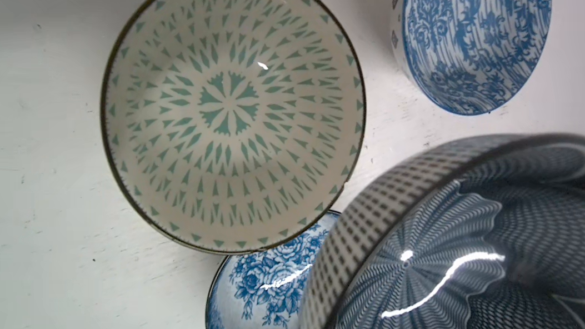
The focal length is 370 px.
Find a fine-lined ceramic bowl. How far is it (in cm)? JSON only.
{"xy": [232, 91], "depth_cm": 20.7}
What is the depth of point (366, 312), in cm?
14.0
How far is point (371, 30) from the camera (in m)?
0.273
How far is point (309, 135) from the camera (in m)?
0.209
